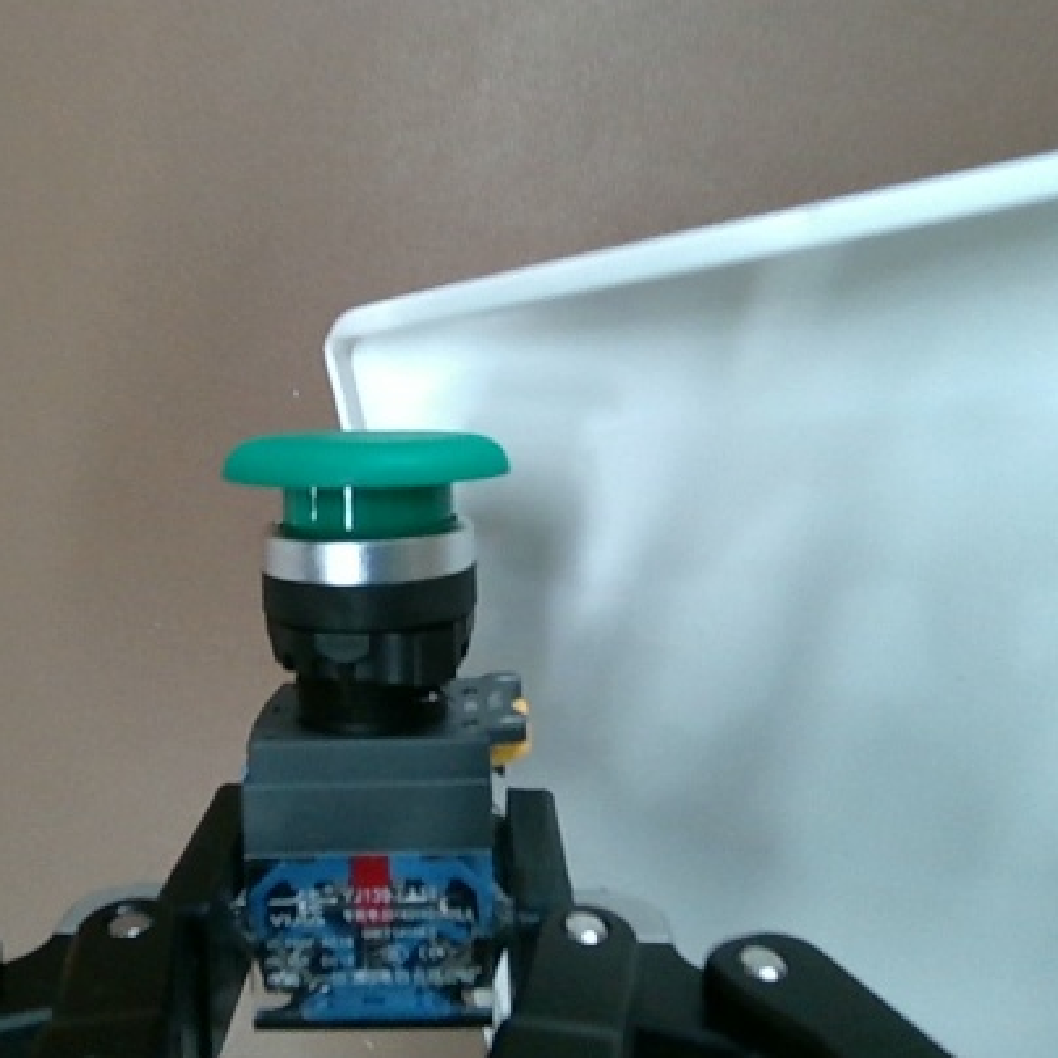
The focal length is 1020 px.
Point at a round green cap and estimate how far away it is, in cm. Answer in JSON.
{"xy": [349, 483], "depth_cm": 13.3}
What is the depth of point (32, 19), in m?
0.279
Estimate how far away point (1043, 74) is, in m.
0.237
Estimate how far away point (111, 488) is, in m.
0.305
